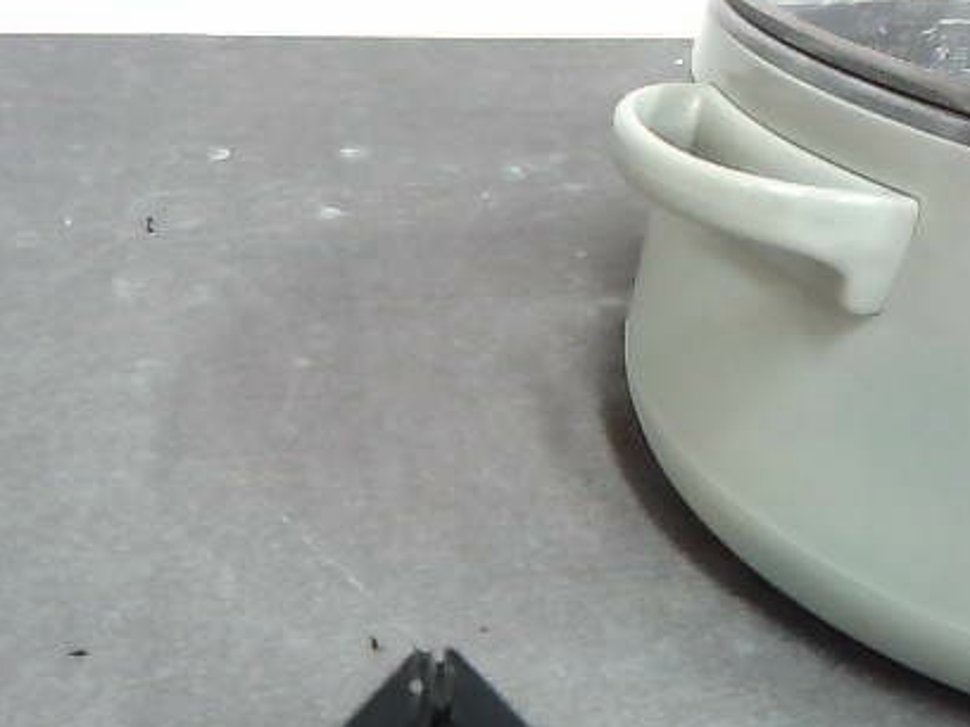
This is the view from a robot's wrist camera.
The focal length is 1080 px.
tool-frame planar TCP move to the pot seen at [940, 374]	Right: 9.8 centimetres, then up: 1.5 centimetres.
TCP to the pot seen at [940, 374] along tool axis	8.9 centimetres.
